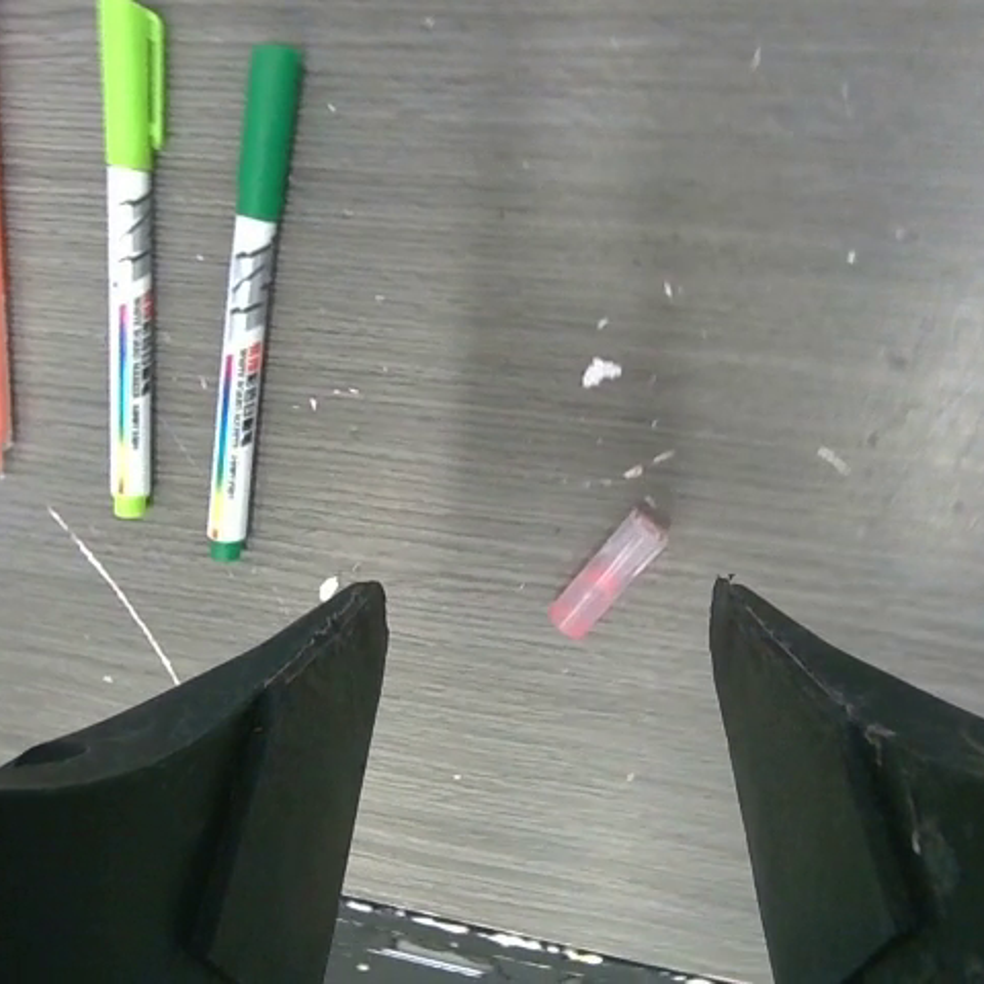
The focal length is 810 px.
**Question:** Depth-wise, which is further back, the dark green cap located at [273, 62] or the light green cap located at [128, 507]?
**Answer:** The light green cap is more distant.

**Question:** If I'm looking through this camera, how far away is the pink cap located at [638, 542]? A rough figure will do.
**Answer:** It's 22cm away.

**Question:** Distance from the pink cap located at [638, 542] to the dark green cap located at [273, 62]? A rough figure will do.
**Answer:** That's roughly 15cm.

